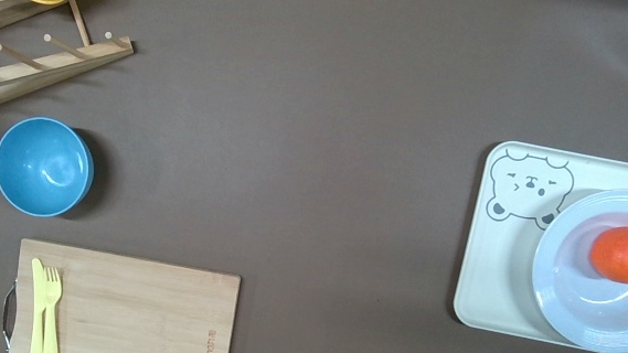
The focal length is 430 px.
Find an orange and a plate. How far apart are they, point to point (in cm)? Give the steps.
Orange: pixel (609, 249), depth ≈ 55.1 cm
Plate: pixel (585, 306), depth ≈ 59.9 cm
Offset across the image ≈ 8.3 cm
Depth offset = 59.9 − 55.1 = 4.8 cm
Distance = √(offset across the image² + depth offset²) = √(8.3² + 4.8²) = 9.6 cm
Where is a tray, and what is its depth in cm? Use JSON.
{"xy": [493, 299], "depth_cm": 60.6}
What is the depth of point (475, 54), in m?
0.590
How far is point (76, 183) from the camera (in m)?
0.614
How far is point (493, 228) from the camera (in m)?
0.601
